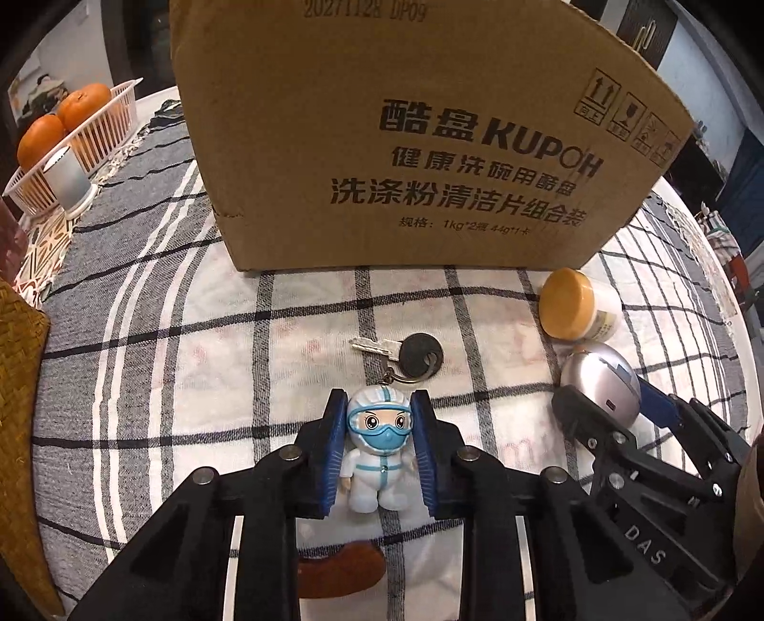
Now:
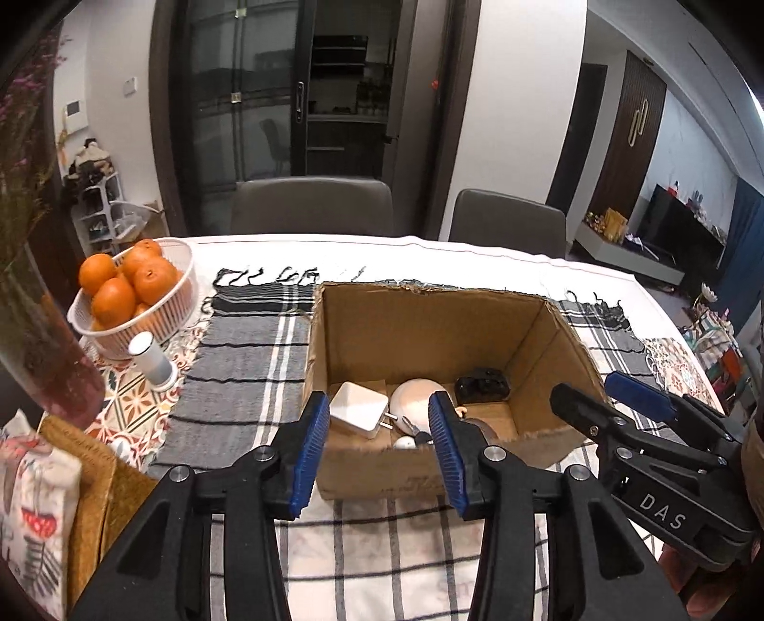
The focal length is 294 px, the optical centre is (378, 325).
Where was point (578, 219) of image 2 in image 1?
hidden
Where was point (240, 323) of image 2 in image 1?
[177, 128]
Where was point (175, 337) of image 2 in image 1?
[104, 166]
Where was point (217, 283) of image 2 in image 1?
[160, 110]
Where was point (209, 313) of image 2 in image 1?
[145, 133]
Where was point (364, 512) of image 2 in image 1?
[313, 292]
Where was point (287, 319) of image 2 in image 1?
hidden
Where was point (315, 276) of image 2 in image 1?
hidden
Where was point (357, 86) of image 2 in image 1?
out of view
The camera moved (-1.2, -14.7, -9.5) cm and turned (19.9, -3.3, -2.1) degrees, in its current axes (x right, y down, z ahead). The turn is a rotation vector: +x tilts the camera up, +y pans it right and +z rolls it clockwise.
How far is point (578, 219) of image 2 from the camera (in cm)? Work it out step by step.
Same point in image 1: hidden, so can't triangulate
Depth ≈ 227.5 cm
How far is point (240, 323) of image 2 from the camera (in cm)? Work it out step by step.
Same point in image 1: (177, 128)
Lens distortion: too large to triangulate
Depth ≈ 40.2 cm
